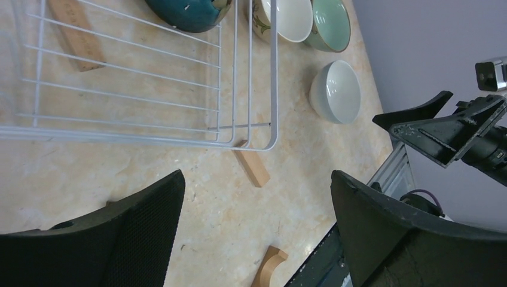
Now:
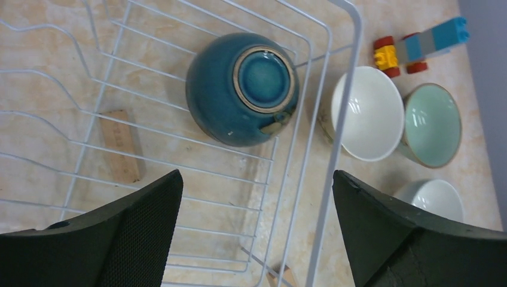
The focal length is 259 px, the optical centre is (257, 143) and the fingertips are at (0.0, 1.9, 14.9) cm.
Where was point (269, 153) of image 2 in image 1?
[216, 41]
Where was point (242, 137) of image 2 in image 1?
[198, 13]
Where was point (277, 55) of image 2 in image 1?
out of view
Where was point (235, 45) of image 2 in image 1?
out of view
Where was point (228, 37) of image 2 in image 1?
out of view
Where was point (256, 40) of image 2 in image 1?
out of view
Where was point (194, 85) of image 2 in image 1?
out of view
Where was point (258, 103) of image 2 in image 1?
out of view
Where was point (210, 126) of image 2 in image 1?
[163, 5]
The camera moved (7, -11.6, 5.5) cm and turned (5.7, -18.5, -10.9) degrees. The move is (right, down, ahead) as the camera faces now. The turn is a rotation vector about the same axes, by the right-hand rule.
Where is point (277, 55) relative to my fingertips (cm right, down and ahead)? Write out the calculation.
Match in image 1: out of view, so can't triangulate
Estimated depth ≈ 23.7 cm
Right of the camera = (x - centre x) · depth / focal length = (277 - 257) · 23.7 / 259 = 1.8 cm
Down from the camera = (y - centre y) · depth / focal length = (55 - 143) · 23.7 / 259 = -8.1 cm
From the fingertips = (right, down, depth) - fingertips = (1.8, -8.1, 23.7) - (0.0, 1.9, 14.9) = (1.8, -10.0, 8.8) cm
Between the fingers? no
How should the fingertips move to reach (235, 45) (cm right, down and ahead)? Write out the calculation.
Match in image 1: out of view, so can't triangulate
Estimated depth ≈ 23.2 cm
Right of the camera = (x - centre x) · depth / focal length = (235 - 257) · 23.2 / 259 = -2.0 cm
Down from the camera = (y - centre y) · depth / focal length = (45 - 143) · 23.2 / 259 = -8.8 cm
From the fingertips = (right, down, depth) - fingertips = (-2.0, -8.8, 23.2) - (0.0, 1.9, 14.9) = (-2.0, -10.7, 8.3) cm
Between the fingers? no
